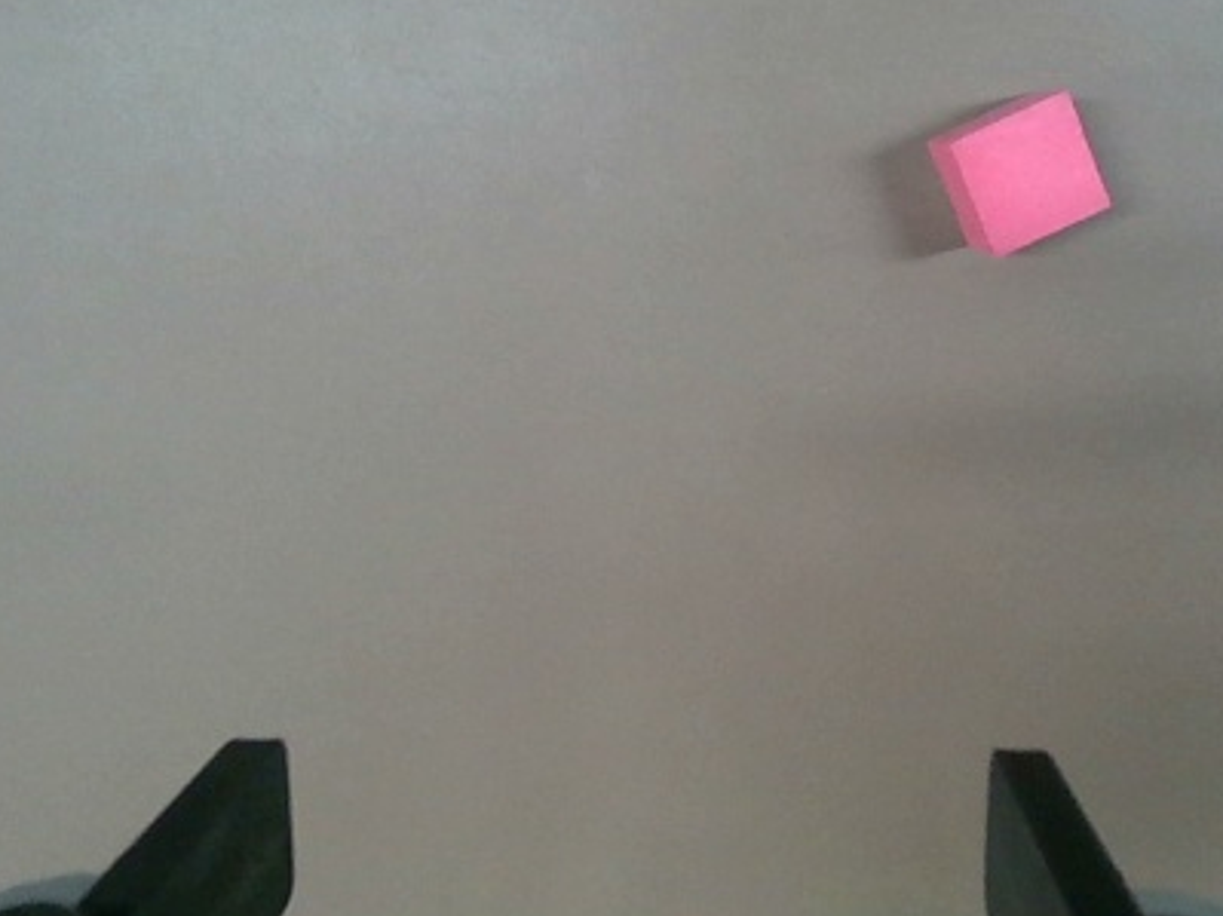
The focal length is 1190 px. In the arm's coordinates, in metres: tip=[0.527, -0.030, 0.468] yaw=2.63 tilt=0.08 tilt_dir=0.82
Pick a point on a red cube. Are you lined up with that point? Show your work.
Red cube: pixel (1019, 173)
Spot straight below the gripper: (711, 342)
Error right in the picture ≈ 0.145 m
Error up in the picture ≈ 0.086 m
Picture right, in the arm's axes = (cos(yaw), sin(yaw)) = (cos(2.63), sin(2.63)) = (-0.872, 0.490)
Picture up, in the arm's axes = (-sin(yaw), cos(yaw)) = (-0.490, -0.872)
Move = error right × picture right + error up × picture up = 0.145 × (-0.872, 0.490) + 0.086 × (-0.490, -0.872) = (-0.169, -0.004) m
Target = tip + move = (0.527, -0.030) + (-0.169, -0.004) = (0.358, -0.034) m
Length of the move = √((-0.169)² + (-0.004)²) = 0.169 m
Lined up (within 0.02 m)? 0.169 ≥ 0.02, so no
